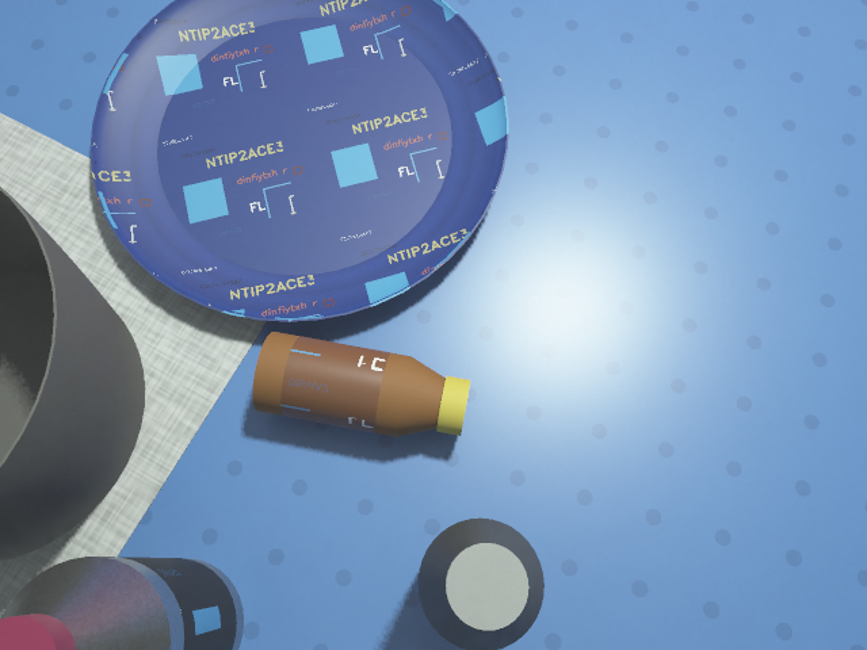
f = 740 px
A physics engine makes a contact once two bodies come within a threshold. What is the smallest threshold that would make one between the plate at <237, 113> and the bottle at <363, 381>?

7mm.

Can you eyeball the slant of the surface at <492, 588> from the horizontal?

0 degrees.

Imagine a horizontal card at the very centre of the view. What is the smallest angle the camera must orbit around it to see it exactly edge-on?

72 degrees.

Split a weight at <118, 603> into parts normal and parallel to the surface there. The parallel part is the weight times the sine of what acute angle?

57 degrees.

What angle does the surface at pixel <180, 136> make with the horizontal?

0 degrees.

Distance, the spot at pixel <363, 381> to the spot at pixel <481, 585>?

136mm.

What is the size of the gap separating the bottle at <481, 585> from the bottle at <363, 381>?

46mm.

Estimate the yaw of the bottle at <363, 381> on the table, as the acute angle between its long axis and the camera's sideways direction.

11 degrees.

